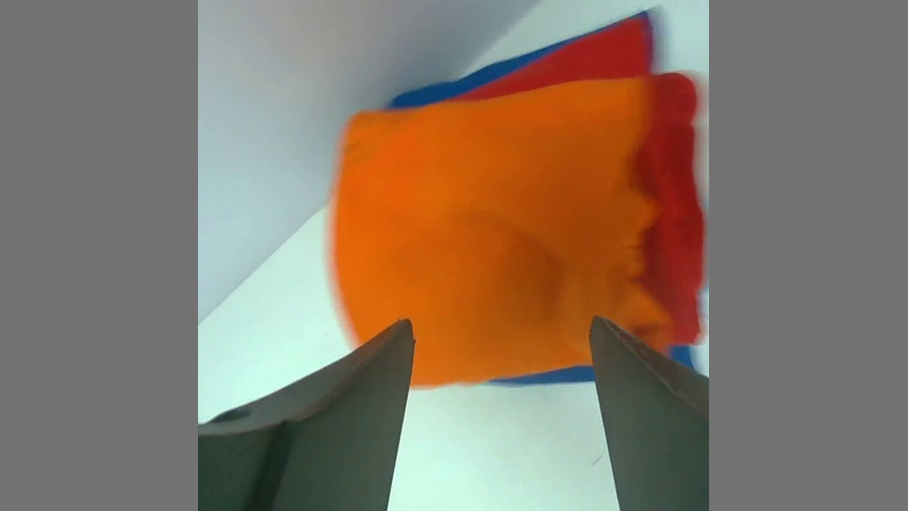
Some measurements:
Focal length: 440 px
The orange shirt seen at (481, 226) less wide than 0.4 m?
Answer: Yes.
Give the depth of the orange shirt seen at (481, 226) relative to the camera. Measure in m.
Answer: 0.268 m.
